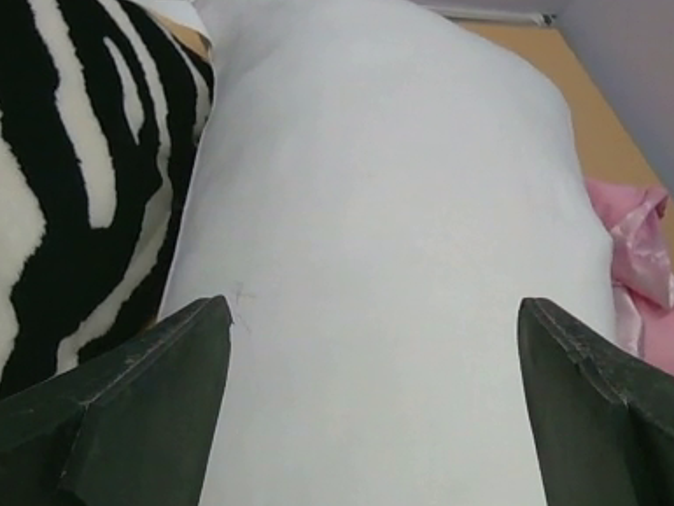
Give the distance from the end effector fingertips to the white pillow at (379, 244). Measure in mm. 190
